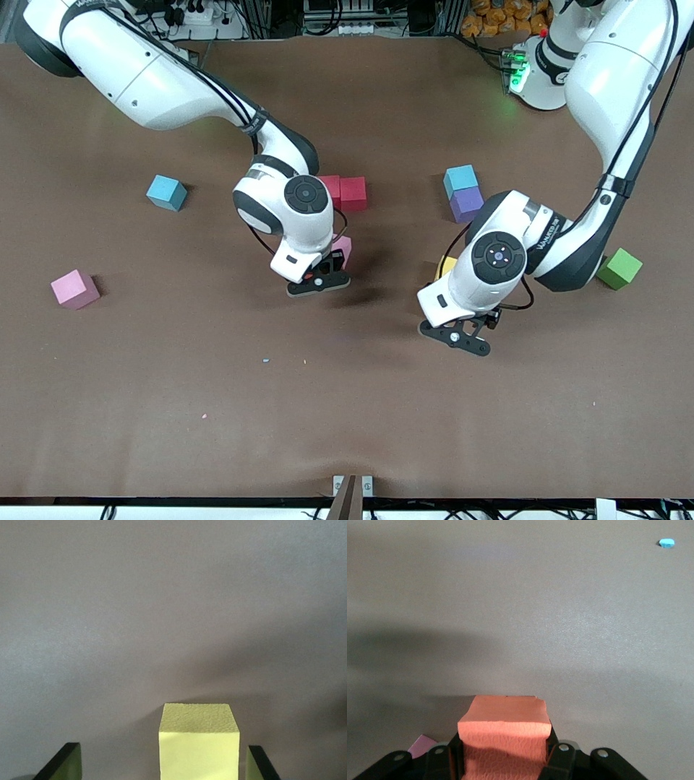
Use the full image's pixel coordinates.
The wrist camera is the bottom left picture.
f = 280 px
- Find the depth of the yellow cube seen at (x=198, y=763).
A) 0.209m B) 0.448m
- A
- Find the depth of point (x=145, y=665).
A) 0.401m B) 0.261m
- B
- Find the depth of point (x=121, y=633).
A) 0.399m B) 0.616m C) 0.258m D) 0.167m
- C
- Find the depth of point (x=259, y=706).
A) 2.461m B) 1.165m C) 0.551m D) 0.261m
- D
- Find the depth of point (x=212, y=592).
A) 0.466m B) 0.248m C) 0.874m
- B
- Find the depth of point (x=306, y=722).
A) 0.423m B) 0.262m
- B
